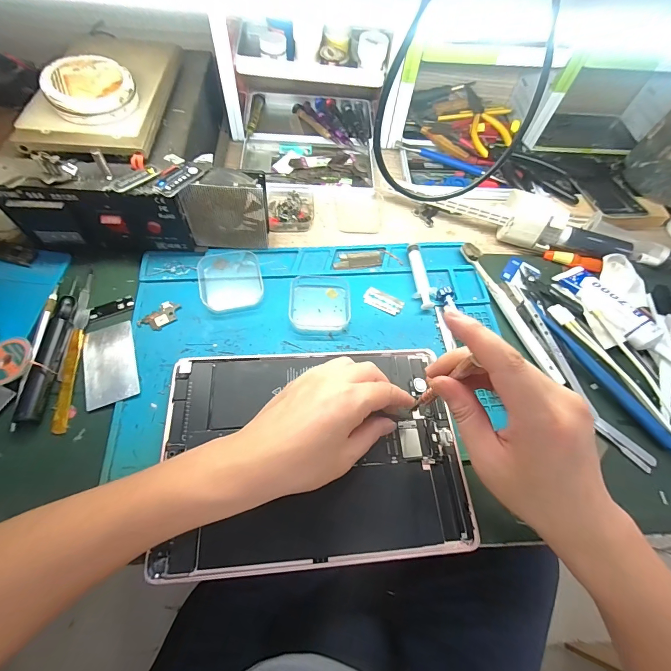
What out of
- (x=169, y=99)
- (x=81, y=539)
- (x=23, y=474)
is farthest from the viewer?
(x=169, y=99)

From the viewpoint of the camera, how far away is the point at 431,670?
0.408 metres

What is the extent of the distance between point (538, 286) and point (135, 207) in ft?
1.411

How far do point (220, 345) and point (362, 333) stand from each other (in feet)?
0.467

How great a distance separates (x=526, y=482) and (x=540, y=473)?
0.45 inches

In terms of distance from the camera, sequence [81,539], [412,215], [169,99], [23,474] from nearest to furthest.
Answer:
[81,539] < [23,474] < [169,99] < [412,215]

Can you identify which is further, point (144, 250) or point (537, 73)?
point (537, 73)

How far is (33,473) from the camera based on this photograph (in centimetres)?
27.4

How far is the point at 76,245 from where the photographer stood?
14.01 inches

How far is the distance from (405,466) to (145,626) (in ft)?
3.419

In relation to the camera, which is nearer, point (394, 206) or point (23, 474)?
point (23, 474)

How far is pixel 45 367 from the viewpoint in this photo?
300mm

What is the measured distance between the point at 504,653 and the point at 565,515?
1.230ft

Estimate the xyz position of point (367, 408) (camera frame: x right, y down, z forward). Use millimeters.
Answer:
(23, 52, 244)

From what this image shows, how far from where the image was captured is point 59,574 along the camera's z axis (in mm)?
191

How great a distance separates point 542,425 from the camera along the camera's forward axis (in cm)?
18.2

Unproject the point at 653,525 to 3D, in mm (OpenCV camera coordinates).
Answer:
(269, 161, 289)

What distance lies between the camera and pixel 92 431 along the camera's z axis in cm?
29.2

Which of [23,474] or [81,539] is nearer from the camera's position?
[81,539]

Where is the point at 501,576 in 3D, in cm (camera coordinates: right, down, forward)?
(21.8, 31.6, 44.9)

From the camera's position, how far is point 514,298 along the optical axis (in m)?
0.393

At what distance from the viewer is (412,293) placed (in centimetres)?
37.7

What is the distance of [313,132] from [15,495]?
51.4 cm
